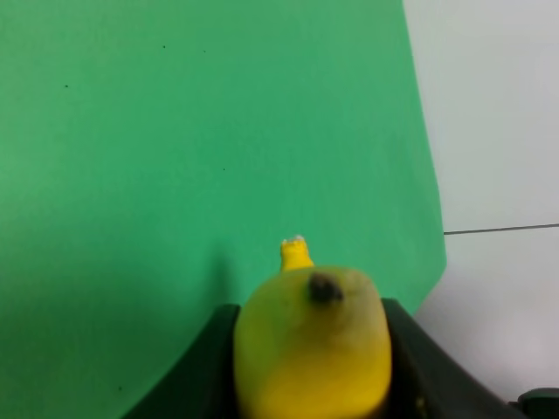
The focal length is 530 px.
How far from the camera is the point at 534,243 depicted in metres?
0.54

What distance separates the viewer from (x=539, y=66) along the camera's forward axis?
0.49 meters

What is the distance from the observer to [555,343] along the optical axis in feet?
1.84

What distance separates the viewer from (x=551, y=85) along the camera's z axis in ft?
1.60

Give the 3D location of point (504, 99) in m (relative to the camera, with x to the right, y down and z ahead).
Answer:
(0.214, -0.101, 0.509)

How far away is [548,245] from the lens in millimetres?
533

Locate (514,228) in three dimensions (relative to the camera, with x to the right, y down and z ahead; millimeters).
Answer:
(239, 23, 543)

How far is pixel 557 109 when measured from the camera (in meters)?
0.49

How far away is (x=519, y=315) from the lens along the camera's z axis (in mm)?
562

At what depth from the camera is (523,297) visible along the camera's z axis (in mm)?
555

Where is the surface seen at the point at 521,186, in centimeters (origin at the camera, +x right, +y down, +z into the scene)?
(24.0, -1.9, 52.9)

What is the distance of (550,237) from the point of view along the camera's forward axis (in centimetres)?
53.2
